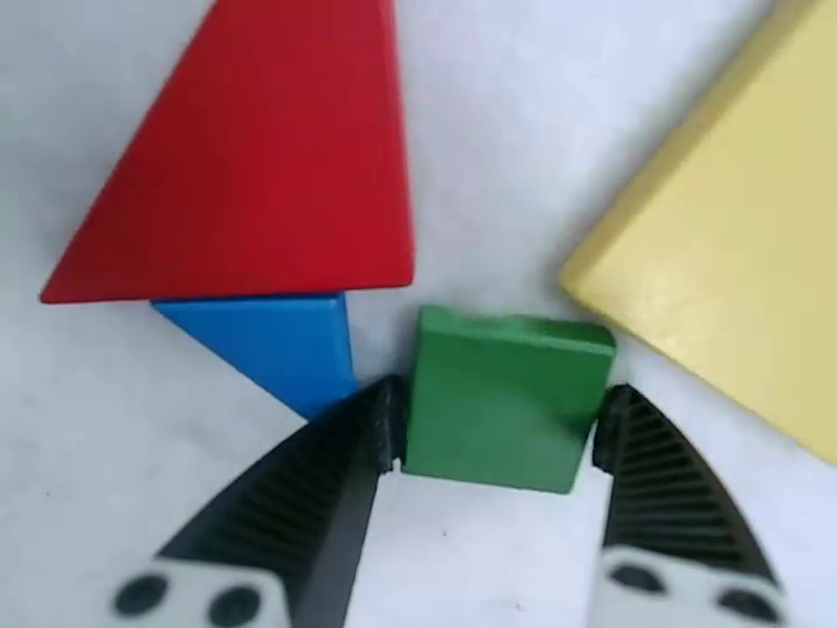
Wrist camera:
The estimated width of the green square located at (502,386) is 1.5 inches.
